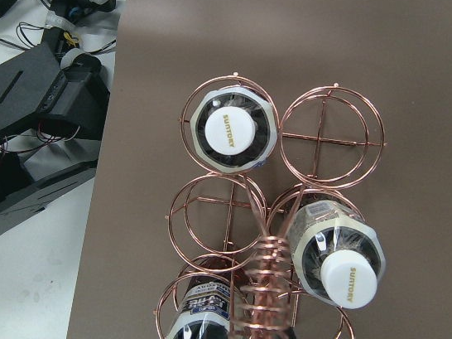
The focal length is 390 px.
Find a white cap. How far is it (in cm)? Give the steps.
Location: (349, 280)
Opposite edges: (326, 290), (371, 267)
Apparent size = √((371 − 326)² + (290 − 267)²) = 51 px
Real size ≈ 2.9 cm
Depth = focal length × real size / apparent size = 390 × 2.9 / 51 = 22.2 cm
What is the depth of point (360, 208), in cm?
43.3
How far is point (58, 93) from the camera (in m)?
0.450
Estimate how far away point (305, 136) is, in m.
0.438
